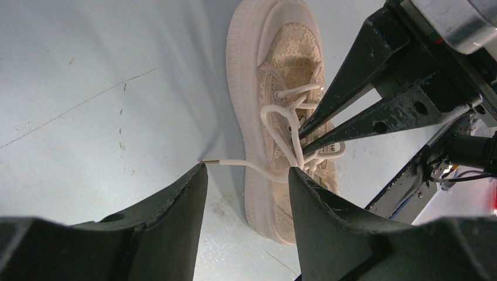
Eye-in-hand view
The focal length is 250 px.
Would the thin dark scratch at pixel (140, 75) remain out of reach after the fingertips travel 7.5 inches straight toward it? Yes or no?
no
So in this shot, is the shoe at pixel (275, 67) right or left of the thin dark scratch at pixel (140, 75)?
right
